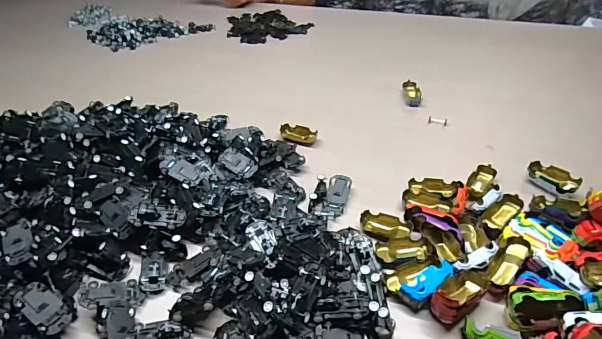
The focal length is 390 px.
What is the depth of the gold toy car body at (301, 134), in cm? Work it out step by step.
Opposite edges: (279, 129), (316, 139)
Actual span ≈ 6.5 cm
Apparent span = √((316 − 279)² + (139 − 129)²) = 38 px
Depth = focal length × actual span / apparent span = 390 × 6.5 / 38 = 66.7 cm
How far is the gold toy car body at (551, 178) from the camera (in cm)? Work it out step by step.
Opposite edges: (527, 167), (578, 190)
Actual span ≈ 7.7 cm
Apparent span = √((578 − 527)² + (190 − 167)²) = 56 px
Depth = focal length × actual span / apparent span = 390 × 7.7 / 56 = 53.6 cm
